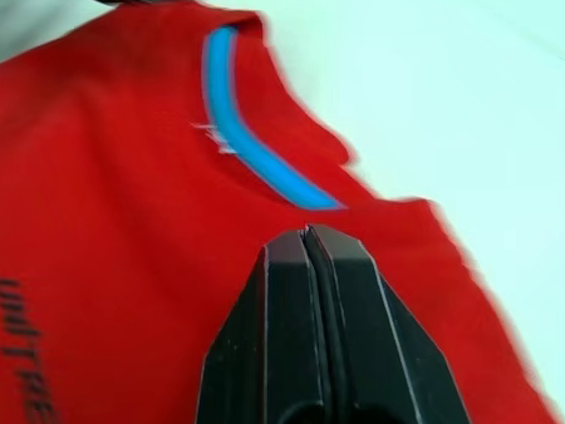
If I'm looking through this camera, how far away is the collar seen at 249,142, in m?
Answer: ~0.170 m
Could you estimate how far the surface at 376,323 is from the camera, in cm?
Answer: ~6.5 cm
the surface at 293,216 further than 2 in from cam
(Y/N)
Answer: Y
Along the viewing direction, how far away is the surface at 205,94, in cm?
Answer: ~18.0 cm
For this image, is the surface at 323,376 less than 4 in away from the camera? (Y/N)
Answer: Y
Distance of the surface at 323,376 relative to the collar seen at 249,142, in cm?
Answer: ~12.0 cm
